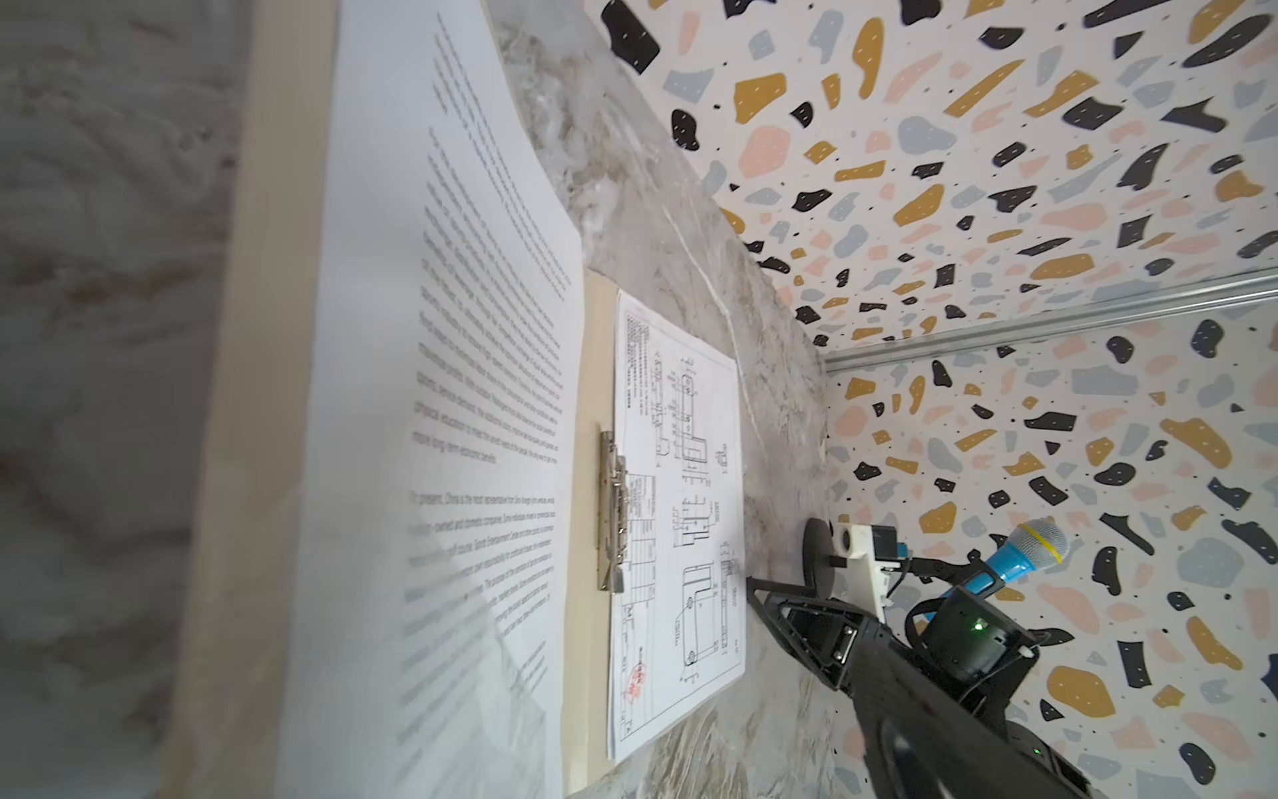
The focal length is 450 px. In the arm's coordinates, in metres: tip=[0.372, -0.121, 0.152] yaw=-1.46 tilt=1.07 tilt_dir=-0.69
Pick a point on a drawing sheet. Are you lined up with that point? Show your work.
Drawing sheet: at (681, 603)
Spot straight below the gripper: (344, 601)
Offset right in the picture ~ 0.252 m
Offset up in the picture ~ -0.038 m
Picture right, in the arm's axes = (cos(yaw), sin(yaw)) = (cos(-1.46), sin(-1.46)) = (0.111, -0.994)
Picture up, in the arm's axes = (-sin(yaw), cos(yaw)) = (0.994, 0.111)
Move = offset right * picture right + offset up * picture up = 0.252 * (0.111, -0.994) + (-0.038) * (0.994, 0.111) = (-0.010, -0.255) m
Target = tip + move = (0.372, -0.121) + (-0.010, -0.255) = (0.362, -0.376) m
Length of the move = sqrt((-0.010)**2 + (-0.255)**2) = 0.255 m
Lined up (within 0.02 m)? 0.255 >= 0.02, so no
